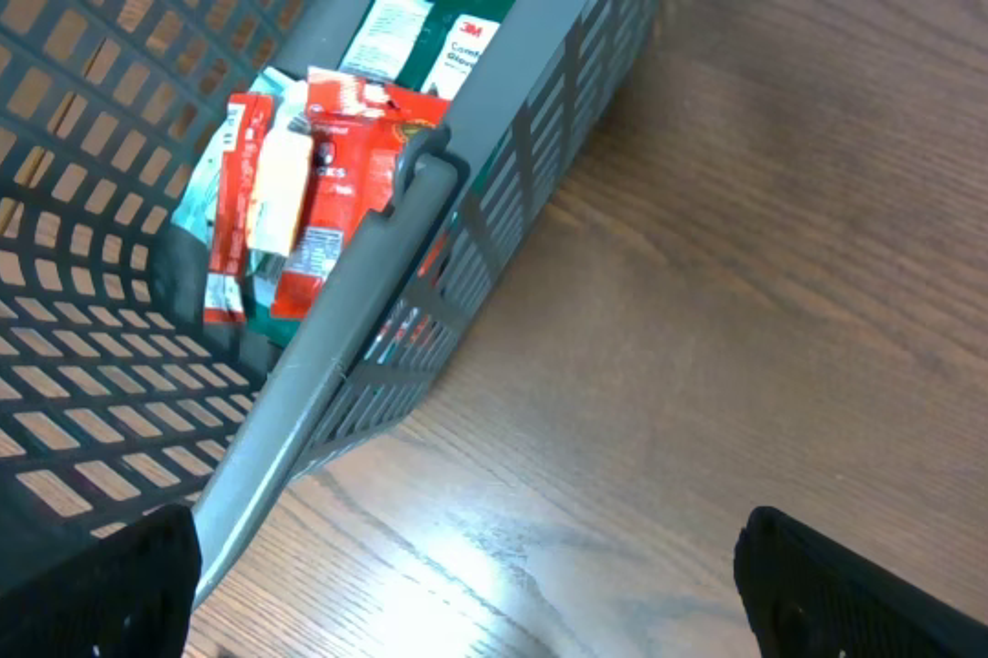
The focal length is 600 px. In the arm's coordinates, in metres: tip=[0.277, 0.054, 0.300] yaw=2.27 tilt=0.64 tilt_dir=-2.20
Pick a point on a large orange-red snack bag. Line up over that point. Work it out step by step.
Large orange-red snack bag: pixel (366, 116)
Going straight down, the gripper lands at: (538, 453)
Gap right in the picture ≈ -0.106 m
Gap up in the picture ≈ 0.214 m
Picture right, in the arm's axes = (cos(yaw), sin(yaw)) = (cos(2.27), sin(2.27)) = (-0.644, 0.765)
Picture up, in the arm's axes = (-sin(yaw), cos(yaw)) = (-0.765, -0.644)
Move = gap right × picture right + gap up × picture up = -0.106 × (-0.644, 0.765) + 0.214 × (-0.765, -0.644) = (-0.095, -0.219) m
New position = tip + move = (0.277, 0.054) + (-0.095, -0.219) = (0.182, -0.165) m
Distance to move = √((-0.095)² + (-0.219)²) = 0.239 m
Already lined up (within 0.02 m)? 0.239 ≥ 0.02, so no
